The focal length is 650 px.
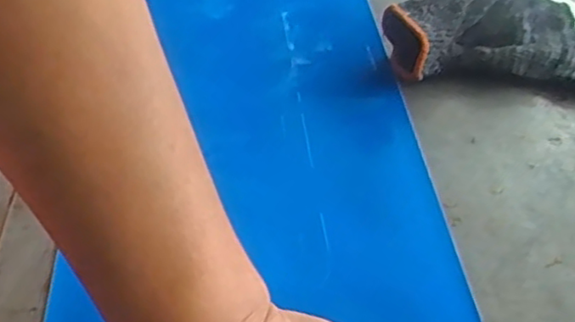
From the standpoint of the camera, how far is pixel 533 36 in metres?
0.418

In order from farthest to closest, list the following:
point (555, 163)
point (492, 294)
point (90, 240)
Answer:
point (555, 163) > point (492, 294) > point (90, 240)

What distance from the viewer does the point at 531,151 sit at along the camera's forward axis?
1.199 ft

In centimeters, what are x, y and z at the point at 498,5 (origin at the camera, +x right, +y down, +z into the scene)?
(14.1, -10.4, 42.2)

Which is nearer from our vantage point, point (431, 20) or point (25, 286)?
point (25, 286)

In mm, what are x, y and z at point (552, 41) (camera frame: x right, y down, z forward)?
(174, -79, 415)

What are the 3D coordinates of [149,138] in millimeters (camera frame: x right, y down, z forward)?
(-48, -8, 226)

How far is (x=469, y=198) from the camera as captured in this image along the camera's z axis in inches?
13.60

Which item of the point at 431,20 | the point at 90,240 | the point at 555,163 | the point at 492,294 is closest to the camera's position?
the point at 90,240

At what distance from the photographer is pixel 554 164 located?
1.171 ft

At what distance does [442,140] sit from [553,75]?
0.291 ft

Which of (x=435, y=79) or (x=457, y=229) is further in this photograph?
(x=435, y=79)

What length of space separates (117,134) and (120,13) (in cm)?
4.2

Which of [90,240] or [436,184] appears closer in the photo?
[90,240]

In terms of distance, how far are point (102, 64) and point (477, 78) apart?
26.7 centimetres

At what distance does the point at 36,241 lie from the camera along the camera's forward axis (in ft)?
1.156

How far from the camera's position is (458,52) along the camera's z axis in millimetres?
423

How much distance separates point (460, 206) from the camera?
1.124 ft

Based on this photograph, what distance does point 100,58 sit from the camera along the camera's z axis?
0.217 metres

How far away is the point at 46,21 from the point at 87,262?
0.084 meters

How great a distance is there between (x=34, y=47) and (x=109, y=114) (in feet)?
0.102

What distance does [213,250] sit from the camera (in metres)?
0.240
